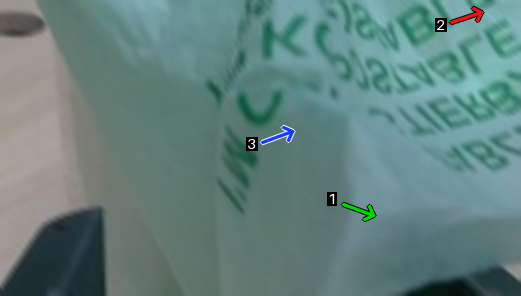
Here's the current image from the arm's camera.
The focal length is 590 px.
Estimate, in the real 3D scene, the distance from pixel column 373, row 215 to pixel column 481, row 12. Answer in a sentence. I'd say 4.2 cm.
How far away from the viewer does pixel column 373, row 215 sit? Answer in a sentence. That's 7.8 cm.
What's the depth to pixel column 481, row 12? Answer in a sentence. The camera is 10.0 cm from pixel column 481, row 12.
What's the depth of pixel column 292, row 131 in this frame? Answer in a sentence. The camera is 8.4 cm from pixel column 292, row 131.
